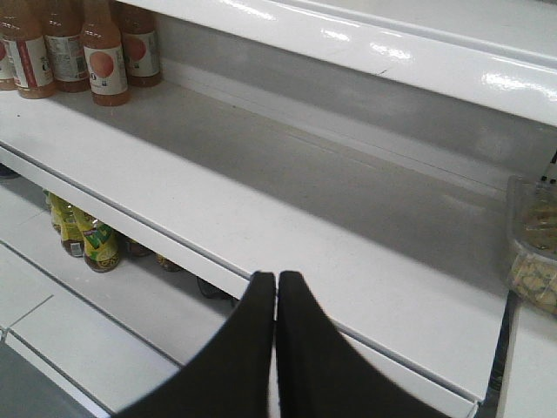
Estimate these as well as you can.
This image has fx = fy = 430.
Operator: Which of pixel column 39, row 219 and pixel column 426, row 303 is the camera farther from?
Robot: I'd go with pixel column 39, row 219.
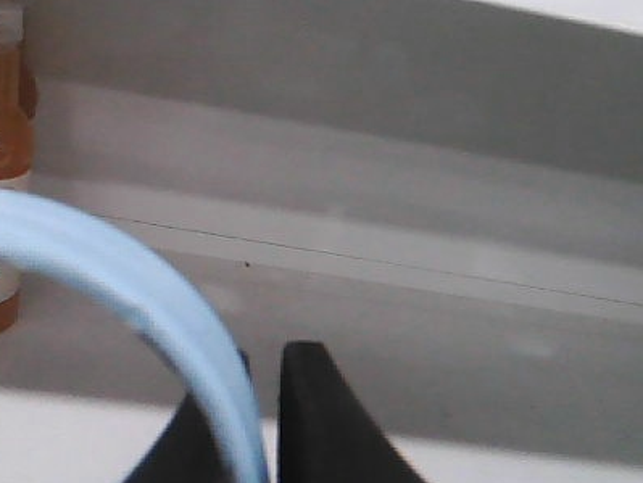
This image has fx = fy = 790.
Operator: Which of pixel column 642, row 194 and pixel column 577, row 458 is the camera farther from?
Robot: I'd go with pixel column 642, row 194.
